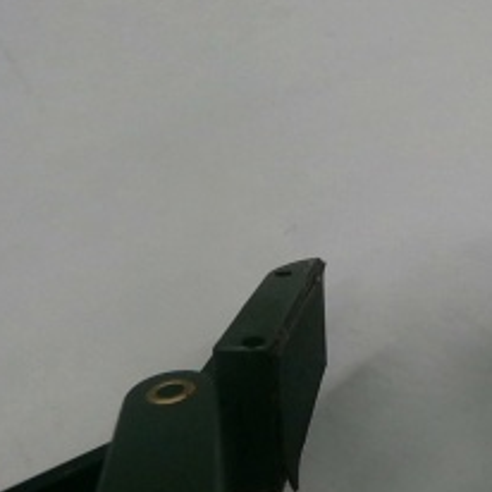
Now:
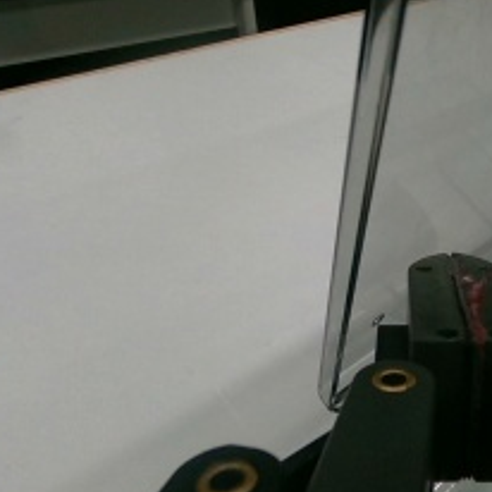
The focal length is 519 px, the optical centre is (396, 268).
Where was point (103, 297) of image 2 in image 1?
out of view
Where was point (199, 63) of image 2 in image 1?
out of view
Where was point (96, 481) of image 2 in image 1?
[456, 50]
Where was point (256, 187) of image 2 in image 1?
out of view
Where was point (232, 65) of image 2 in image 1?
out of view
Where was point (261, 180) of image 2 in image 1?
out of view
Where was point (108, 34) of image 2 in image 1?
out of view
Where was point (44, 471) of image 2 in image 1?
[416, 42]
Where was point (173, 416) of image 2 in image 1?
out of view
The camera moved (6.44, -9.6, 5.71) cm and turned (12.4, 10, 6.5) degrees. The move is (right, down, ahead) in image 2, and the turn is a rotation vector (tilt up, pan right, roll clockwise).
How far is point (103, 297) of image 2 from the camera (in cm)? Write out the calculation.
Match in image 1: out of view, so can't triangulate
Depth by eye ≈ 19.3 cm
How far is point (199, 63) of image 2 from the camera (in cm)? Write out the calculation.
Match in image 1: out of view, so can't triangulate
Depth by eye ≈ 36.5 cm
